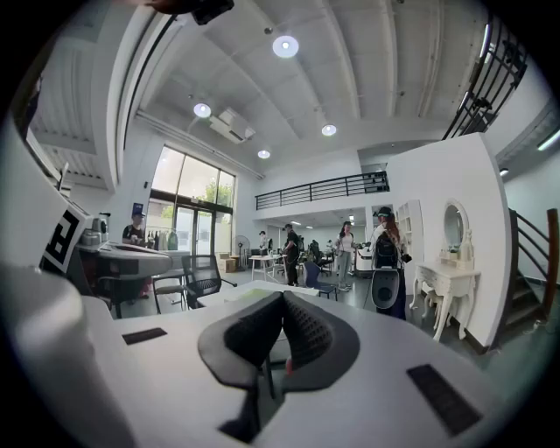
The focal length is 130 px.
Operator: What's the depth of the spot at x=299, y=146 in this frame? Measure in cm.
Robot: 638.4 cm from the camera.
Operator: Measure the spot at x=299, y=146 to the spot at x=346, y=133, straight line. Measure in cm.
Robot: About 245.3 cm apart.
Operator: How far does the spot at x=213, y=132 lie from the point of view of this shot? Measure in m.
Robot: I'd estimate 4.859 m.
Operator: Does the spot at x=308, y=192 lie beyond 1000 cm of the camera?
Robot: No
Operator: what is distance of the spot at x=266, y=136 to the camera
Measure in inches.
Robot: It's about 228.4 in away.
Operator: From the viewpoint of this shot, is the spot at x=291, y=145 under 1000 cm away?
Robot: Yes
